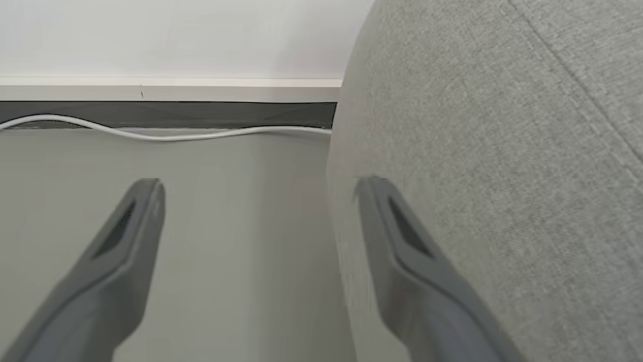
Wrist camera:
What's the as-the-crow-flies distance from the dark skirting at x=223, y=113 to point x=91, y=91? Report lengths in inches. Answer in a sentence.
A straight line from the dark skirting at x=223, y=113 to point x=91, y=91 would be 5in long.
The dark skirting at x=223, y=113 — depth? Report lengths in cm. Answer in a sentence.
From the lens, the dark skirting at x=223, y=113 is about 52cm away.
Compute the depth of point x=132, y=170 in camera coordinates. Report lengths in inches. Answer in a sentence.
Point x=132, y=170 lies at roughly 19in from the camera.
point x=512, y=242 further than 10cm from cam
Yes.
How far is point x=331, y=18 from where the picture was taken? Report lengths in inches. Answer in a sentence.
The range from the camera to point x=331, y=18 is 18in.
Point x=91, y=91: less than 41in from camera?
Yes.
